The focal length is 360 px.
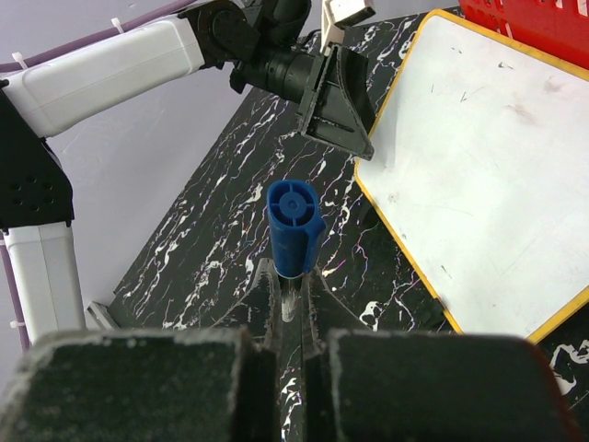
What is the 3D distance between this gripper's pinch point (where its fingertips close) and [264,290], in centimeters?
4.1

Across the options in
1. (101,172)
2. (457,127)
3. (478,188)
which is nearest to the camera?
(478,188)

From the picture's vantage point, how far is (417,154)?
0.38 m

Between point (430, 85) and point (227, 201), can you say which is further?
point (227, 201)

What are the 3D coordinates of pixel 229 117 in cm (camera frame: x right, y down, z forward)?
(-16.4, -25.7, 86.2)

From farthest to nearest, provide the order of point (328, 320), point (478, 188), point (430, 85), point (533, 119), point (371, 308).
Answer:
point (371, 308)
point (430, 85)
point (478, 188)
point (533, 119)
point (328, 320)

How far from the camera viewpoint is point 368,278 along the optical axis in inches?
16.68

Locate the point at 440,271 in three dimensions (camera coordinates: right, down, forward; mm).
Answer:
(134, 44, 340)

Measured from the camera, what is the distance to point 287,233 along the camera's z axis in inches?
3.91

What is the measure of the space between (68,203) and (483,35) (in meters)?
0.41

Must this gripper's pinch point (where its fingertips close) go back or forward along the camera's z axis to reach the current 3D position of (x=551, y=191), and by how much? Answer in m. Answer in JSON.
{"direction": "forward", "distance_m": 0.103}

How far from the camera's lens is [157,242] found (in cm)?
73.2

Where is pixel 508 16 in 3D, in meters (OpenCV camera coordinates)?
(0.169, -0.168, 0.287)

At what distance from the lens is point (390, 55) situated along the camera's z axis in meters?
0.62

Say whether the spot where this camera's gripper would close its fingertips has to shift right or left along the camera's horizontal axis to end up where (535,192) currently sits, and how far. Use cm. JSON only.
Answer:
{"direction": "right", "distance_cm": 17.6}

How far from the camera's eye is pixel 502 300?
0.918ft

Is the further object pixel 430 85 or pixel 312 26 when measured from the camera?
pixel 312 26

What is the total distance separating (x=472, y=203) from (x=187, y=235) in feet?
1.71

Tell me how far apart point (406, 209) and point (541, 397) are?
373 mm

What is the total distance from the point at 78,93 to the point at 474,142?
36.0 centimetres

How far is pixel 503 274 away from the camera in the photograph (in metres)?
0.28

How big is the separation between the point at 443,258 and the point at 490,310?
0.07m

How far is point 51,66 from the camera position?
1.028ft

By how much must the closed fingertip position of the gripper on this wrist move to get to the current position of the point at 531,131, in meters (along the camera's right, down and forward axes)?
(0.177, -0.090, 0.119)

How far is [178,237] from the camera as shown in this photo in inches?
27.52

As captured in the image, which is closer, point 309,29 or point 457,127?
point 457,127

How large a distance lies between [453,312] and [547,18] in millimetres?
238
